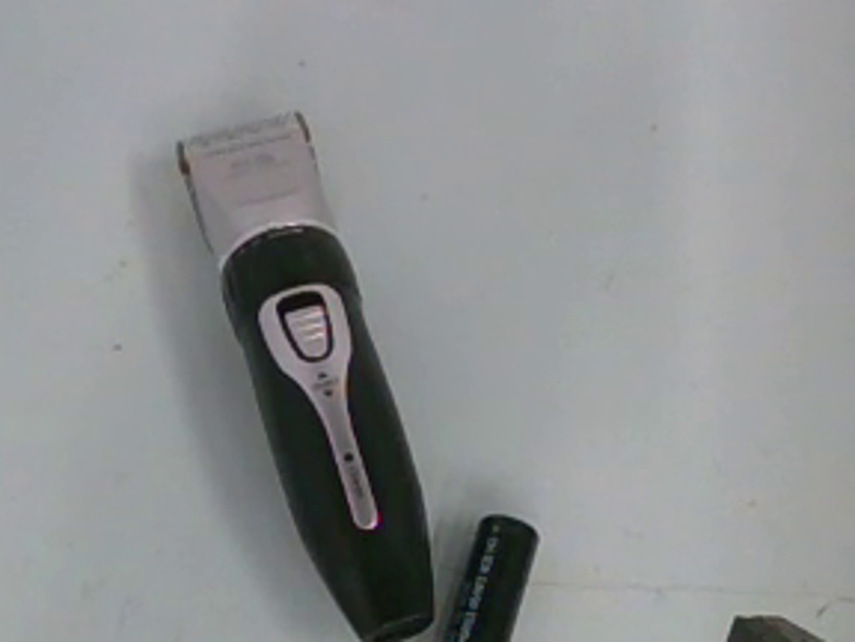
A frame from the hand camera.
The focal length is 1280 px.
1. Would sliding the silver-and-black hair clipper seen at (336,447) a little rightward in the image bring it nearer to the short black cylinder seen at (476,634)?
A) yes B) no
A
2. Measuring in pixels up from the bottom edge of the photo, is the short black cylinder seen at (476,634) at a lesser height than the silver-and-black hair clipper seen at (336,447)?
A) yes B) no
A
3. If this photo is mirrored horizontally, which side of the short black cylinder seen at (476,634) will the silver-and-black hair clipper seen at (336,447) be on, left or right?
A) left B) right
B
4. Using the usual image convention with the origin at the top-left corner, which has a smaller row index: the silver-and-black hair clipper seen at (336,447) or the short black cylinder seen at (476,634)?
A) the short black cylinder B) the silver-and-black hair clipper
B
